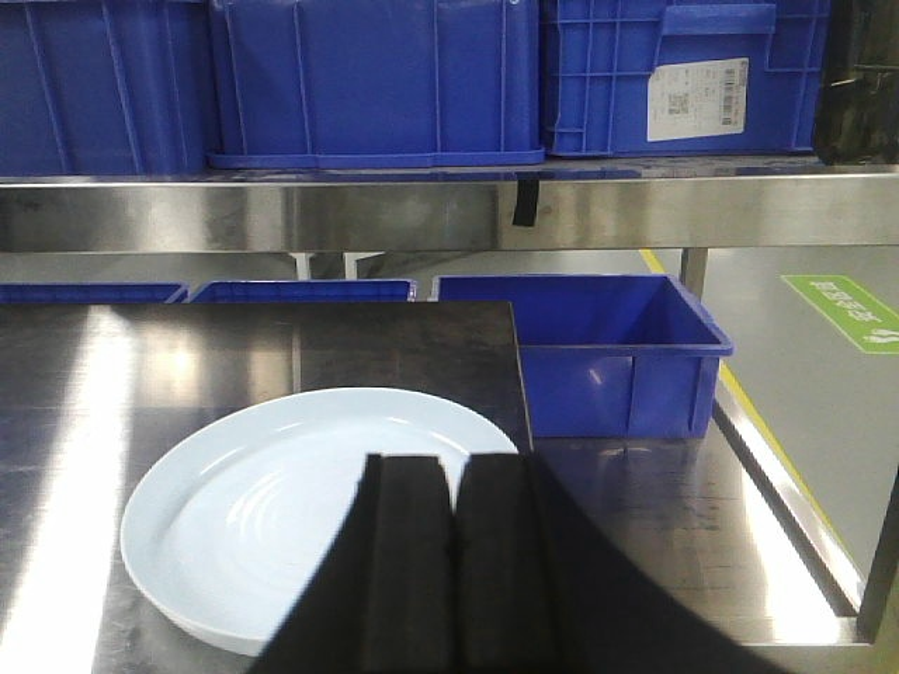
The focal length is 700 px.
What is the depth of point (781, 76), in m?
0.723
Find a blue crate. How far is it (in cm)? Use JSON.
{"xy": [620, 351], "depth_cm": 114.3}
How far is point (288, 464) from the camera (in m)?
0.382
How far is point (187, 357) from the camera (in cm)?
51.9
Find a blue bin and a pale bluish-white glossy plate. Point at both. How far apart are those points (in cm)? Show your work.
Blue bin: at (335, 83), depth ≈ 72.3 cm
Pale bluish-white glossy plate: at (232, 520), depth ≈ 34.1 cm
Gap in the image plane ≈ 34.1 cm
Depth gap = 72.3 - 34.1 = 38.2 cm
Distance = √(gap in the image plane² + depth gap²) = √(34.1² + 38.2²) = 51.2 cm
